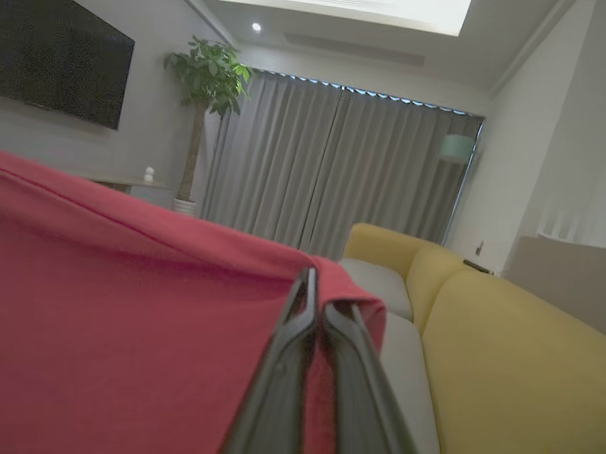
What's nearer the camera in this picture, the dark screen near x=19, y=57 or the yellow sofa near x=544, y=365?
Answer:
yellow sofa
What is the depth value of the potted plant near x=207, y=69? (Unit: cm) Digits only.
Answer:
298.4
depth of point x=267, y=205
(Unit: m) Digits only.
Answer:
3.831
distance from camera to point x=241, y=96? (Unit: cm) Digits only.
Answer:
352.2
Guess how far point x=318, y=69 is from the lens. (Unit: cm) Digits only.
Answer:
356.9
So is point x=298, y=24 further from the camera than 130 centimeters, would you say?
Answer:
yes
